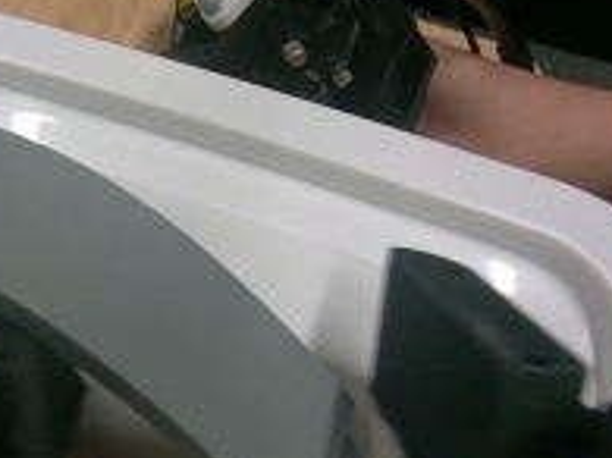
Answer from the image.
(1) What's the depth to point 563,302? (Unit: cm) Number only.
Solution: 16.0
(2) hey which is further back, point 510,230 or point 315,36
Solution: point 315,36
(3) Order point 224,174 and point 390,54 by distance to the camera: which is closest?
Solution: point 224,174
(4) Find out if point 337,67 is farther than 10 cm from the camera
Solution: yes
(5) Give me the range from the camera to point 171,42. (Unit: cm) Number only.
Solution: 36.9
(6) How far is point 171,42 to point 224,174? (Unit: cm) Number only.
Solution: 22.9
